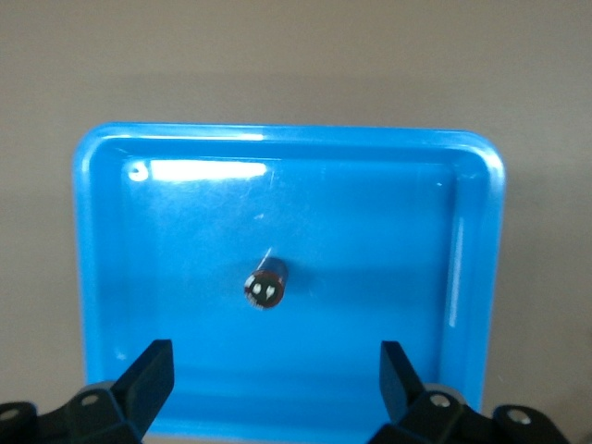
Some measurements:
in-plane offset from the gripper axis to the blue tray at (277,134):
Left 1 cm, up 12 cm
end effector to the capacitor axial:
10 cm
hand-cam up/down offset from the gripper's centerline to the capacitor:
Up 1 cm
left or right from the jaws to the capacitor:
Left
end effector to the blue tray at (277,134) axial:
11 cm
